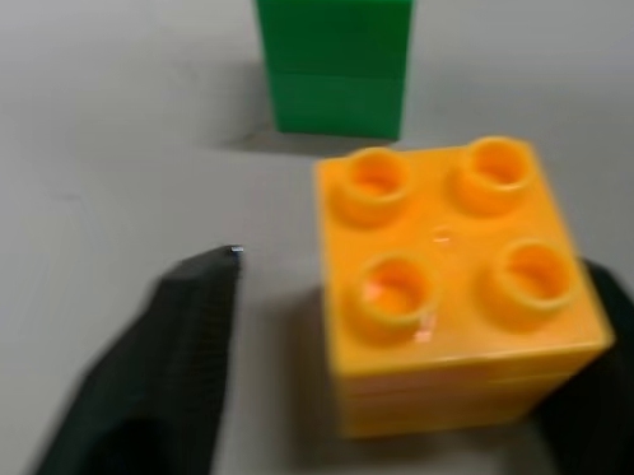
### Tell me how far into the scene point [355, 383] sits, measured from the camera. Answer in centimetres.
6.9 cm.

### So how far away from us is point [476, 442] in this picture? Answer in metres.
0.085 m.

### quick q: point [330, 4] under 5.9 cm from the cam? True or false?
False.

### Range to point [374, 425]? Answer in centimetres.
8.1 cm.

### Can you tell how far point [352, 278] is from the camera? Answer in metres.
0.073 m.

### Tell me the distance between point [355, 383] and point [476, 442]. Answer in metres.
0.030 m.

